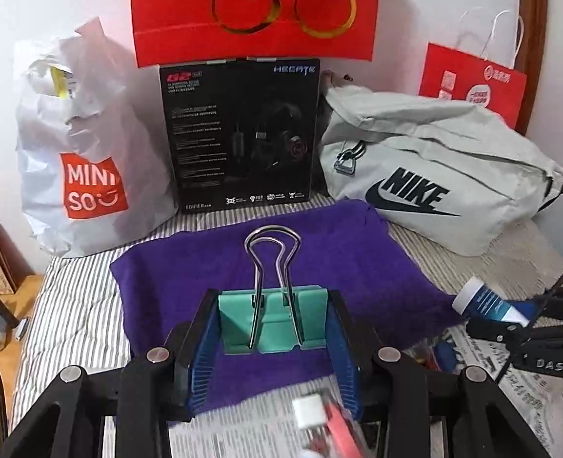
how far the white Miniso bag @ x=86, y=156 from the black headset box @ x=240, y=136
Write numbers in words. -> Twenty centimetres
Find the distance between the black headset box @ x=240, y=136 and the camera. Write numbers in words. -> Thirty-nine centimetres
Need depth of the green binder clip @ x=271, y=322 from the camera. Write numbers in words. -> Eleven centimetres
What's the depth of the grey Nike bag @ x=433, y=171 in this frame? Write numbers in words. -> Thirty-seven centimetres
